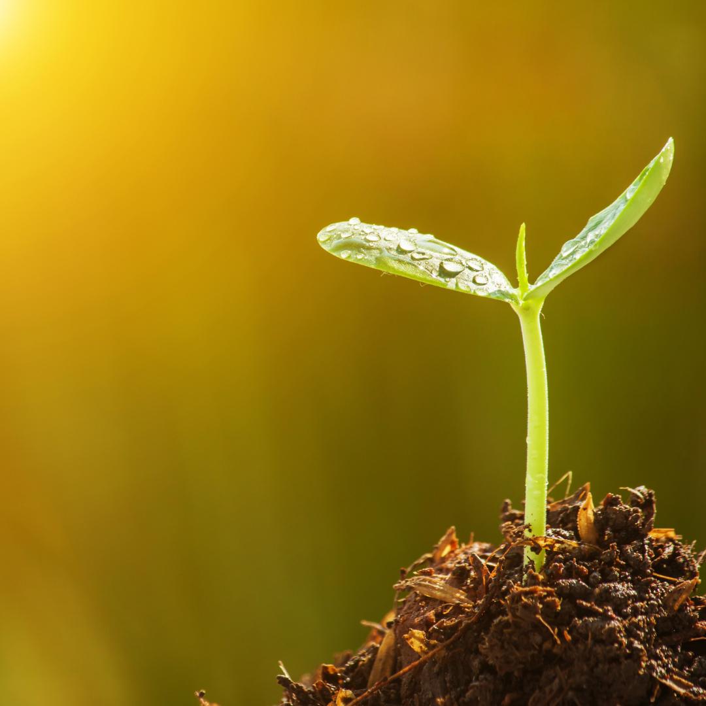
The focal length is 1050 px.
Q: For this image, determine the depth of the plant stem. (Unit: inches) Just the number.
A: 6.0
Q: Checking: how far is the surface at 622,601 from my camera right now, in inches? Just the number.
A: 6.0
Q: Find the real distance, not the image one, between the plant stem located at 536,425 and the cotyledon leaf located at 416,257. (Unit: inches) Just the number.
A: 1.2
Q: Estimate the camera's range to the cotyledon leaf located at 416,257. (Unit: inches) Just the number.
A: 5.8
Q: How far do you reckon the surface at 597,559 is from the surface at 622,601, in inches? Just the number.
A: 0.4
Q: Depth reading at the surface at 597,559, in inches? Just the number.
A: 6.3
